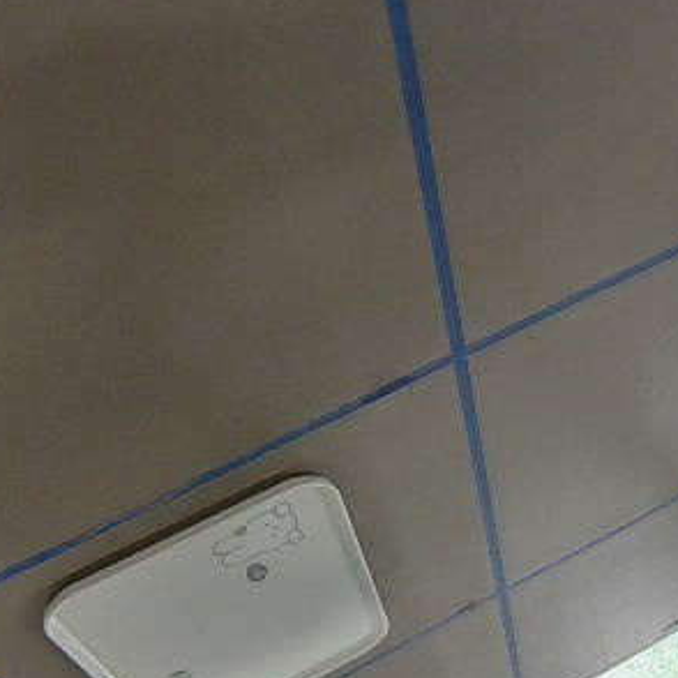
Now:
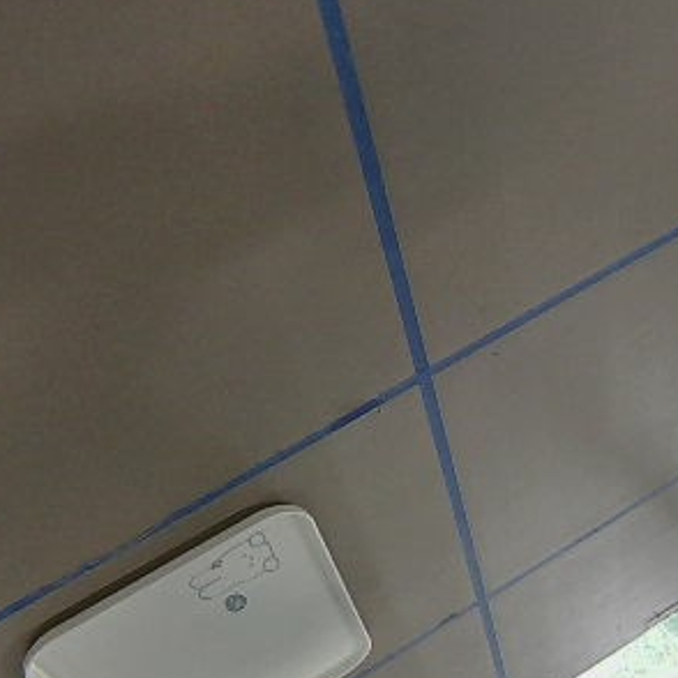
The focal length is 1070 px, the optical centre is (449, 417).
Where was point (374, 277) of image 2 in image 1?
[416, 250]
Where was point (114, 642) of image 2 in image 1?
[134, 602]
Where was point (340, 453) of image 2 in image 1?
[370, 427]
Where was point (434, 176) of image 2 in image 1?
[483, 150]
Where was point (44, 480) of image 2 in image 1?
[76, 431]
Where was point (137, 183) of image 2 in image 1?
[187, 134]
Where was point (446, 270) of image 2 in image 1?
[488, 248]
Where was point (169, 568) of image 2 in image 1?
[193, 531]
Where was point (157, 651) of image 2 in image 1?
[176, 615]
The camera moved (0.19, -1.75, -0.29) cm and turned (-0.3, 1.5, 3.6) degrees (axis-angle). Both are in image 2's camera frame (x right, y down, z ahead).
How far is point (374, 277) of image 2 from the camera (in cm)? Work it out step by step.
Same point in image 1: (416, 250)
Lens distortion: small
With the camera's turn undone = (416, 250) rotated by (0.3, -1.5, -3.6) degrees = (377, 247)
Parallax in y = 247 − 277 = -30 px
Pixels from centre = 247 − 417 = -170 px
Depth = (focal length × move down − pixels from centre × move ahead) ÷ parallax = (1070 × (-1.75) − (-170) × (-0.29)) ÷ (-30) = (-1872.5 − 49.3) ÷ (-30) = -1921.8 ÷ (-30) = 64.1 cm
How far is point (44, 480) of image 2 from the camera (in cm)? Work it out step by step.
Same point in image 1: (76, 431)
Lens distortion: small
With the camera's turn undone = (76, 431) rotated by (0.3, -1.5, -3.6) degrees = (46, 450)
Parallax in y = 450 − 480 = -30 px
Pixels from centre = 450 − 417 = 33 px
Depth = (focal length × move down − pixels from centre × move ahead) ÷ parallax = (1070 × (-1.75) − 33 × (-0.29)) ÷ (-30) = (-1872.5 − (-9.57)) ÷ (-30) = -1862.93 ÷ (-30) = 62.1 cm
